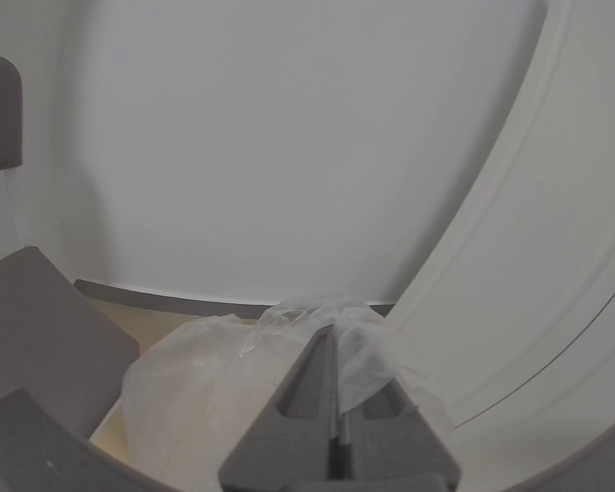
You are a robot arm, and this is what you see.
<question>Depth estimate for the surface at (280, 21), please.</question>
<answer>About 13.8 in from the camera.</answer>
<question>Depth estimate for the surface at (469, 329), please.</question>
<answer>About 17.8 in from the camera.</answer>
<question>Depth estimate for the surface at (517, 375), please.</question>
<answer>About 12.8 in from the camera.</answer>
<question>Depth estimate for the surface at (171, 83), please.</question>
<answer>About 15.4 in from the camera.</answer>
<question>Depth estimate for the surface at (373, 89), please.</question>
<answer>About 18.8 in from the camera.</answer>
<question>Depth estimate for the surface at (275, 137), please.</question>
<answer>About 20.4 in from the camera.</answer>
